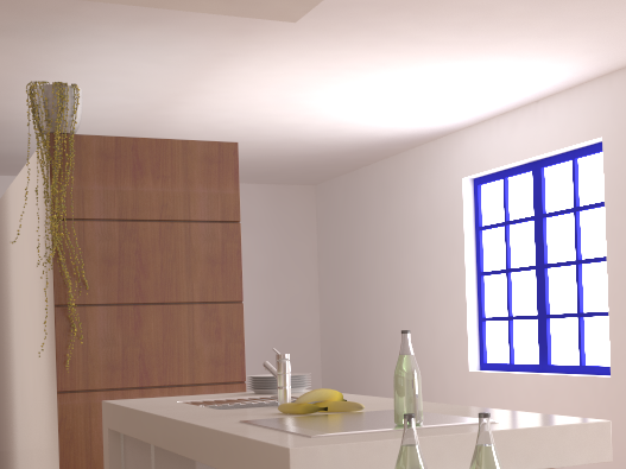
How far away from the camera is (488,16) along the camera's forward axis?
5.00 m

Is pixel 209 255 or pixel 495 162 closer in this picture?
pixel 209 255

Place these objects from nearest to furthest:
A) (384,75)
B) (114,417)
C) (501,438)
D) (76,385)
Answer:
(501,438)
(114,417)
(76,385)
(384,75)

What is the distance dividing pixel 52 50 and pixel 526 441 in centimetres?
390

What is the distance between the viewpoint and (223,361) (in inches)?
207

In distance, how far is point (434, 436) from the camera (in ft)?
7.50

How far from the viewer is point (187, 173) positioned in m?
5.27

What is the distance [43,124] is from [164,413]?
219cm

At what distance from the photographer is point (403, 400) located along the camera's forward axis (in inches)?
98.4

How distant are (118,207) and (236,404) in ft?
5.59

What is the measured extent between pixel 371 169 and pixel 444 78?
3.14 m

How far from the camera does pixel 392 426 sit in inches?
97.9

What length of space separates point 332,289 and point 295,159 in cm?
168

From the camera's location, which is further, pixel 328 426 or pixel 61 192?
pixel 61 192

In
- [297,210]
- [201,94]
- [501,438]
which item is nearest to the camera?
[501,438]

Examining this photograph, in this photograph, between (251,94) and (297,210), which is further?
(297,210)

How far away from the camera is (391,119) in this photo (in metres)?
7.39

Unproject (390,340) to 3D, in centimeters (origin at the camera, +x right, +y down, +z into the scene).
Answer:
(66, 90, 895)

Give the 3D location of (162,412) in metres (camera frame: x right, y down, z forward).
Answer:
(-0.48, 0.57, 3.37)

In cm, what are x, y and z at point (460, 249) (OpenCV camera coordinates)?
(110, 11, 782)

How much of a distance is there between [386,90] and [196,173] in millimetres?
1701

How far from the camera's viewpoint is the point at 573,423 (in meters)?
2.43

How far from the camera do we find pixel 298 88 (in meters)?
6.43
